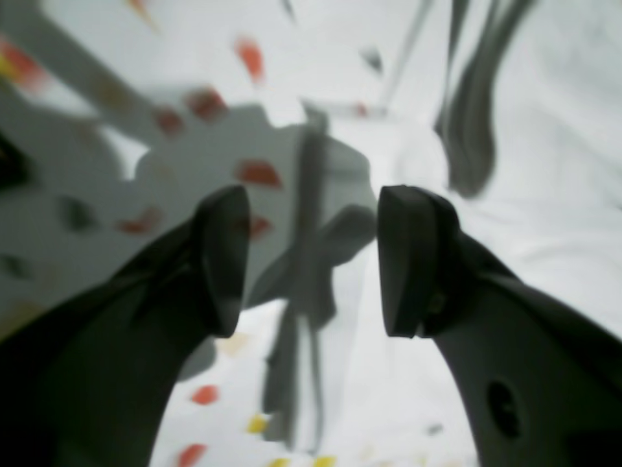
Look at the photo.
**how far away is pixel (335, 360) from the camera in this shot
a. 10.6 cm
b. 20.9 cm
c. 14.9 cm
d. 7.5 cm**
c

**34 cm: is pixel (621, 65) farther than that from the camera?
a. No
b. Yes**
a

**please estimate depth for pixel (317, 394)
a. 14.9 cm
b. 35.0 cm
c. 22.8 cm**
a

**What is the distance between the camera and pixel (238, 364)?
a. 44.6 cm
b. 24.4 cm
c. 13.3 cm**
c

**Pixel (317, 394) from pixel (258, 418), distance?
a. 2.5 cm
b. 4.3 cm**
a

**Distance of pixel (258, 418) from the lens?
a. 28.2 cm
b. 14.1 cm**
b

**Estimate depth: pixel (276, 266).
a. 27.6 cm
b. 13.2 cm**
b

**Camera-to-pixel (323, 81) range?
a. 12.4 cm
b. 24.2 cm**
a

